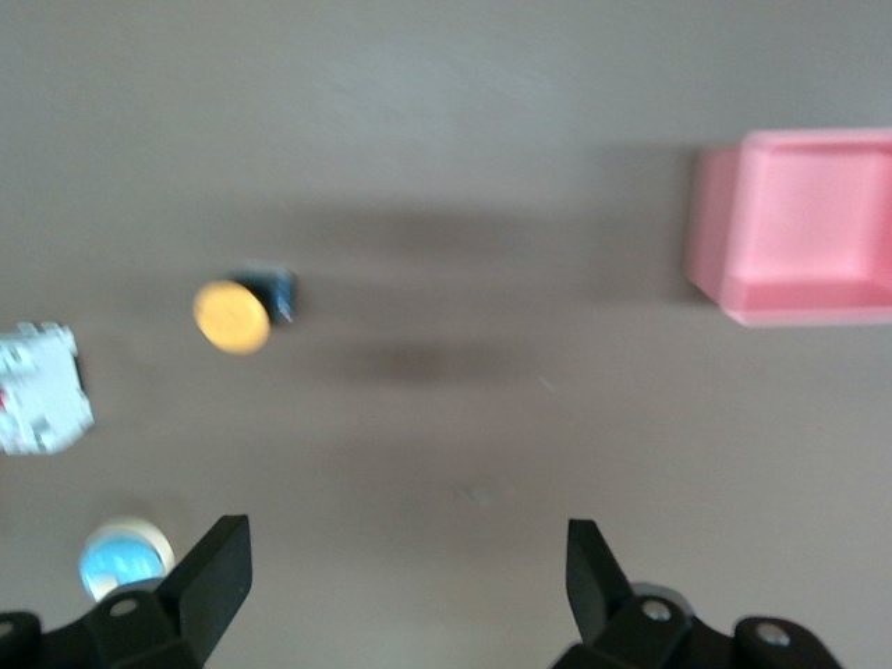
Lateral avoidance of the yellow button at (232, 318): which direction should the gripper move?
right

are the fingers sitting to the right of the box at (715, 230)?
nope

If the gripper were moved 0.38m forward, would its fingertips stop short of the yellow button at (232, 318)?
nope

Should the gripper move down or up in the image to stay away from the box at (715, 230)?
down

